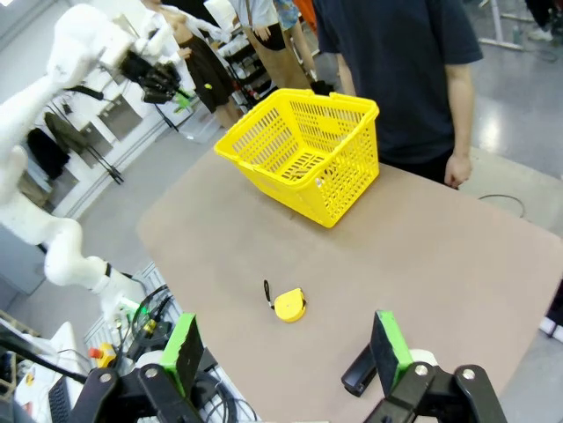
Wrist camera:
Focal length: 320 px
### between the spot at pixel 537,348 and the spot at pixel 522,90 which is further from camera
Tell me briefly.
the spot at pixel 522,90

### How far would I have to move to get from the spot at pixel 151,307 to the spot at pixel 260,321 in a straight line? Tell me briefly.
558 mm or so.

### Based on this photo, what's the distance between the spot at pixel 179,192 and the spot at pixel 252,18? Tell me briefly.
I'd say 1411 mm.

### What's the straight distance from the spot at pixel 520,286 over to the spot at pixel 537,348? Tell me briefly.
About 967 mm, straight-line.

### What's the depth of the spot at pixel 151,307 in this frame? Tell me briefly.
The depth is 1006 mm.

### Give the depth of the spot at pixel 260,321 relative to the camera. Tell me briefly.
Maybe 632 mm.

